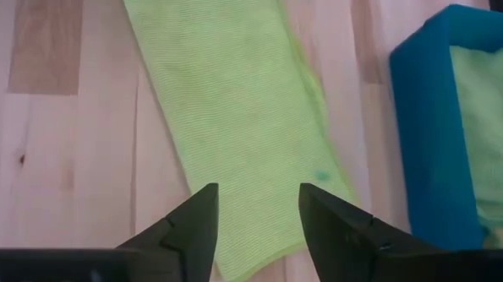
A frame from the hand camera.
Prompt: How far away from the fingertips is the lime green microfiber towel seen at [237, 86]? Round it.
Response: 6 inches

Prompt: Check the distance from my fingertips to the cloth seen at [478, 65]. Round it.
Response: 13 inches

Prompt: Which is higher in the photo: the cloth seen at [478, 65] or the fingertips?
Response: the cloth seen at [478, 65]

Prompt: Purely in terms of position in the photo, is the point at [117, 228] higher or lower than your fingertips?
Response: lower

